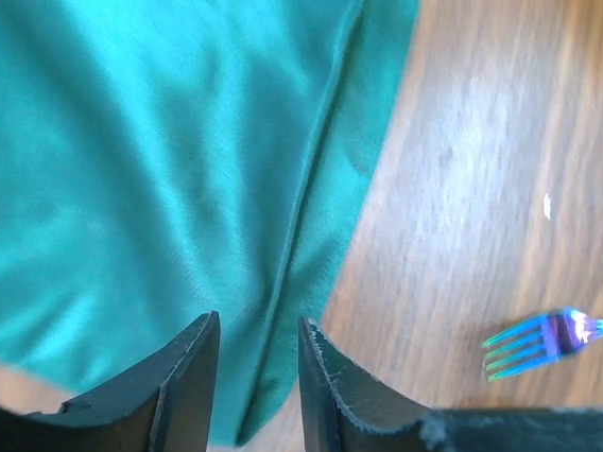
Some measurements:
Prompt: Dragging the cloth at x=152, y=163 to the right in the image: away from the centre or toward the centre?
Response: Toward the centre.

Prompt: Taking x to grow rightward, would the offset dx = x_centre - x_object for the cloth at x=152, y=163 be negative or positive?
Response: Positive.

